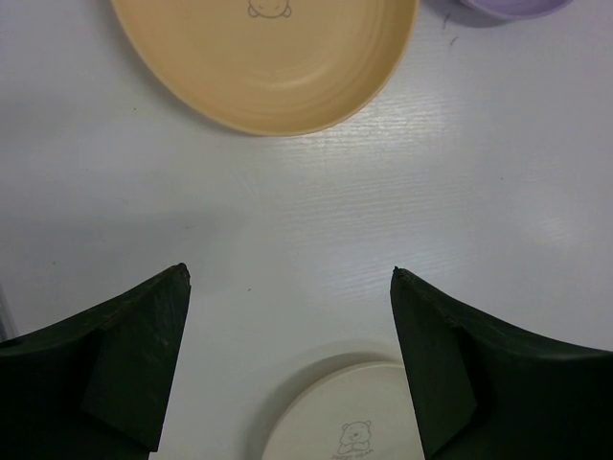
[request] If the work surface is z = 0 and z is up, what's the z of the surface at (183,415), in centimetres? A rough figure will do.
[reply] around 0 cm
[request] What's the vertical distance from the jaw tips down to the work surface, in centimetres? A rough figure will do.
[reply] around 15 cm
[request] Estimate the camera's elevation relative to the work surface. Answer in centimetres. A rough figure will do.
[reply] around 28 cm
